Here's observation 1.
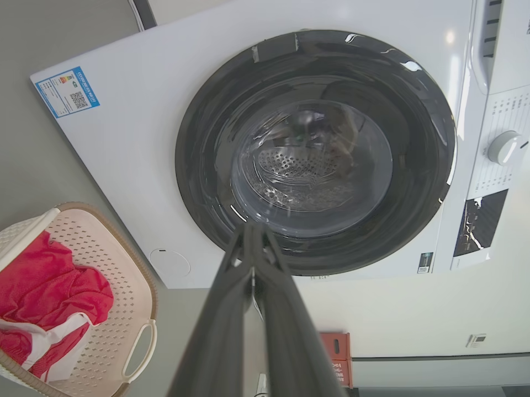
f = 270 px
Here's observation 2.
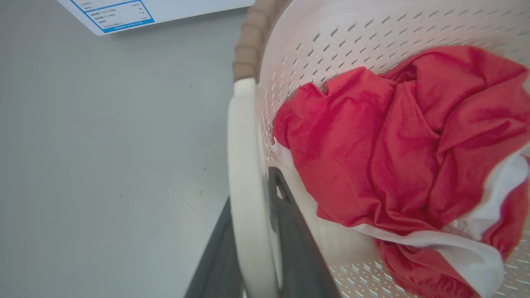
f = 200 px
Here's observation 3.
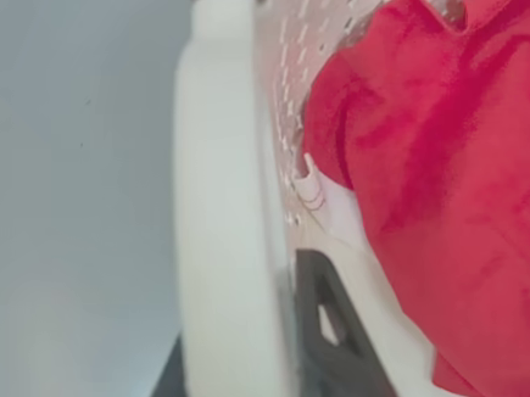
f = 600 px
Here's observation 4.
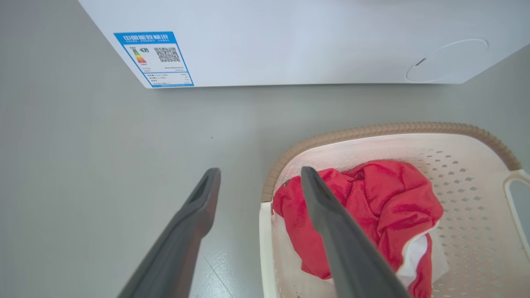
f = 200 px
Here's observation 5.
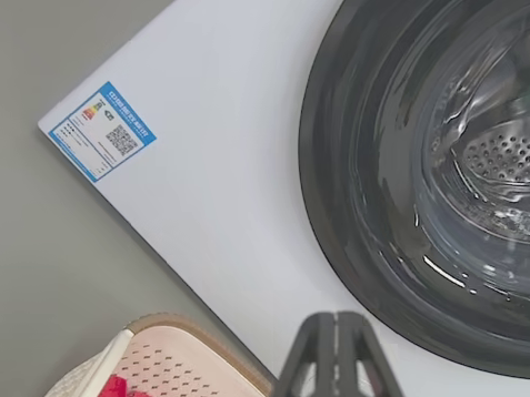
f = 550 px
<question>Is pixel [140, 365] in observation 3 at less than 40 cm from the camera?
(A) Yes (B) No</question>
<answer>A</answer>
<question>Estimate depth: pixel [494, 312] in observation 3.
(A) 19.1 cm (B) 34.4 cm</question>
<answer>A</answer>
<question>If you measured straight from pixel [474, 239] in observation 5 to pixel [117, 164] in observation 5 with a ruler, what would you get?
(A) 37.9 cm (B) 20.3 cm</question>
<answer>A</answer>
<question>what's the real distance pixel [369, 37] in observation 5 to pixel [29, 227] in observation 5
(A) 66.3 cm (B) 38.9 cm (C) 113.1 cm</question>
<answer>B</answer>
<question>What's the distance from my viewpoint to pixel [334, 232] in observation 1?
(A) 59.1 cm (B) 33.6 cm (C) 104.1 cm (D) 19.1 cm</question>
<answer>A</answer>
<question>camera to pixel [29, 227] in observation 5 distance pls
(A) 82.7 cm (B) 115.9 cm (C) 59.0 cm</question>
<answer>C</answer>
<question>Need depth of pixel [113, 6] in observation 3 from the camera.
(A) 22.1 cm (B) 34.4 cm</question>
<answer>A</answer>
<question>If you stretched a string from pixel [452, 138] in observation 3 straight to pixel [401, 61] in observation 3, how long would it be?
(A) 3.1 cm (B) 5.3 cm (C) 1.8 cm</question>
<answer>A</answer>
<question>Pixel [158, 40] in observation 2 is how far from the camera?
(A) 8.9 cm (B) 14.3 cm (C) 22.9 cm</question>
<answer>C</answer>
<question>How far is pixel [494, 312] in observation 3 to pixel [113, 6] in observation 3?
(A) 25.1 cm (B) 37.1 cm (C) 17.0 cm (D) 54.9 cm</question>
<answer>C</answer>
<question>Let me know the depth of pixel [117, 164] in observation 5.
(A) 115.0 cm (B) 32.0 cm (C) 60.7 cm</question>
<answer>C</answer>
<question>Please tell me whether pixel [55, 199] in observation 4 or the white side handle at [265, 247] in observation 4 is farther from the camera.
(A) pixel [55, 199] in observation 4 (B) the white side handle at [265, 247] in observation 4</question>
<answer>A</answer>
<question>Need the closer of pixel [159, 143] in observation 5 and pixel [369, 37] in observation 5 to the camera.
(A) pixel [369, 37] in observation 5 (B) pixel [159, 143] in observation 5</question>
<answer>A</answer>
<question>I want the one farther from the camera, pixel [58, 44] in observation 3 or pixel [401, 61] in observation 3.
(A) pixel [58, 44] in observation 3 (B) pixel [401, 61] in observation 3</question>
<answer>A</answer>
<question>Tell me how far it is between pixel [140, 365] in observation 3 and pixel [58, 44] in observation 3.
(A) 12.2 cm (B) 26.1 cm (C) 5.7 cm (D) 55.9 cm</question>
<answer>A</answer>
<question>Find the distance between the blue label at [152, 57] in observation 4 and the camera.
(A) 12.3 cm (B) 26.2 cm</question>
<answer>B</answer>
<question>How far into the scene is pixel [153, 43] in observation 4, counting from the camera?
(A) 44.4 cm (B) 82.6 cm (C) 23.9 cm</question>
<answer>C</answer>
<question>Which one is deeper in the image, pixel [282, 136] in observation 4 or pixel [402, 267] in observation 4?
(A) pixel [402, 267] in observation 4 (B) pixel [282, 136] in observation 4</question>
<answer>B</answer>
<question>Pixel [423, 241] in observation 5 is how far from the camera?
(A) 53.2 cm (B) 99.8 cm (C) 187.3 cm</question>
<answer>A</answer>
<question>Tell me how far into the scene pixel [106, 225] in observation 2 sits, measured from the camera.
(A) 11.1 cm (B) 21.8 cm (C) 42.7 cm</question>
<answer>B</answer>
